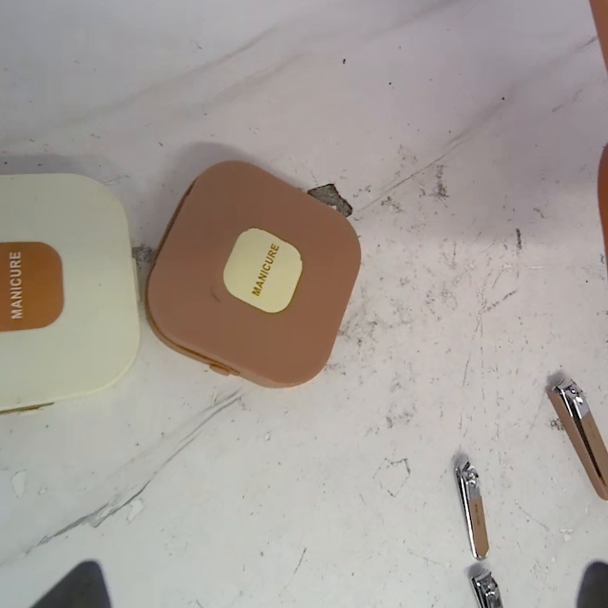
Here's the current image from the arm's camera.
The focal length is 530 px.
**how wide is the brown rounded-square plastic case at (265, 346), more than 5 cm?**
Yes

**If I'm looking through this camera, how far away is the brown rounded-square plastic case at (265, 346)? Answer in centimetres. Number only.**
28.9

